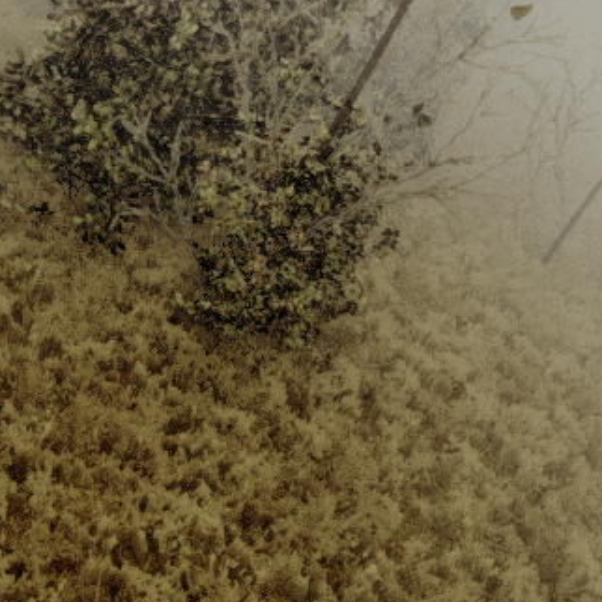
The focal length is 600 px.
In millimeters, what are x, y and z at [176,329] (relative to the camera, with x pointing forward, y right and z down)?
(7216, -1553, 336)

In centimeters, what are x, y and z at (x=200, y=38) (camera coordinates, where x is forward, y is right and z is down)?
(842, -150, -388)

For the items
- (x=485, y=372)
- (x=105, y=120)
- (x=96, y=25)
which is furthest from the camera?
(x=485, y=372)

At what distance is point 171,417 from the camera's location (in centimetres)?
666

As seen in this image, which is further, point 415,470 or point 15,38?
point 15,38

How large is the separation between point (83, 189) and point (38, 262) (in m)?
2.48

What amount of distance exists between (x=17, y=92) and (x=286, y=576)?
21.2ft

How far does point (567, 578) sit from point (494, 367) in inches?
151

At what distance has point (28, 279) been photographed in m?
7.69

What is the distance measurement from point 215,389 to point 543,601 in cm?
425

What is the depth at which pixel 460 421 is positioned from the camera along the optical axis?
28.3ft

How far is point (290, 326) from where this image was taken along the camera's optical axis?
7686 mm

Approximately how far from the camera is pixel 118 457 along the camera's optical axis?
19.9 feet

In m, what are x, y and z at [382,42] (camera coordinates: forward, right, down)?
(5.75, 0.76, -2.52)

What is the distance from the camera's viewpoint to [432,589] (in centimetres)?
614

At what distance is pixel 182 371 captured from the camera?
712cm

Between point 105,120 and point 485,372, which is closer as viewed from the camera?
point 105,120

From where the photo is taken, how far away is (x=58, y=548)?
5.24m

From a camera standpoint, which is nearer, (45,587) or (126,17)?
(45,587)

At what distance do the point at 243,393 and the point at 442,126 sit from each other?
57.1 feet

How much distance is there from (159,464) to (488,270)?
8.91 metres

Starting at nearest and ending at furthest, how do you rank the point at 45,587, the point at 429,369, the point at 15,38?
1. the point at 45,587
2. the point at 429,369
3. the point at 15,38

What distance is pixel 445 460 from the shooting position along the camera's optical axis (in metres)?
8.04
